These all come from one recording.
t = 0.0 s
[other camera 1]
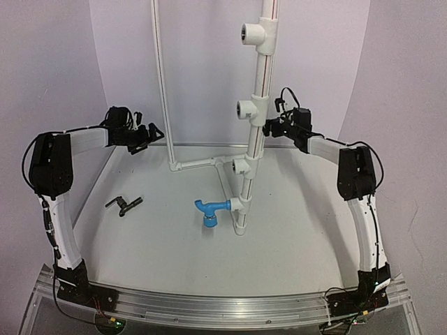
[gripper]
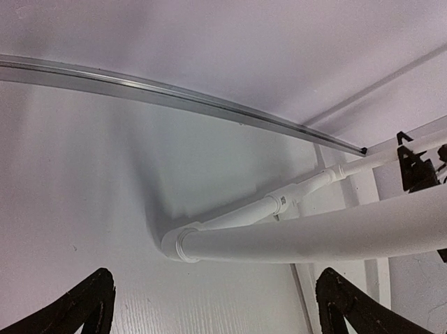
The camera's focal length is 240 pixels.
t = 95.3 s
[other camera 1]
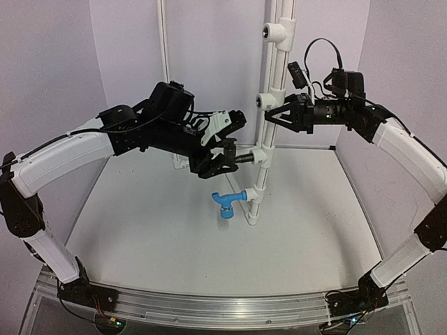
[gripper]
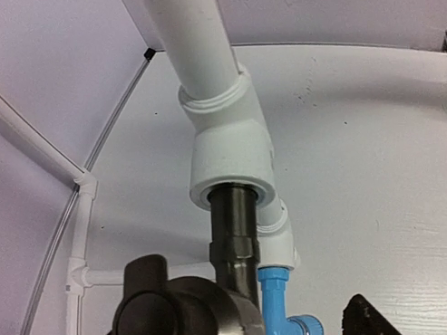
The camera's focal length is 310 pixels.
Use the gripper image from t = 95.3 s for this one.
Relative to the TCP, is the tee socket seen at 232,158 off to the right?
No
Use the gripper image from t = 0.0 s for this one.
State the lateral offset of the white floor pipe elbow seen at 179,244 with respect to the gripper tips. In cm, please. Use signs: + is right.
-3.7
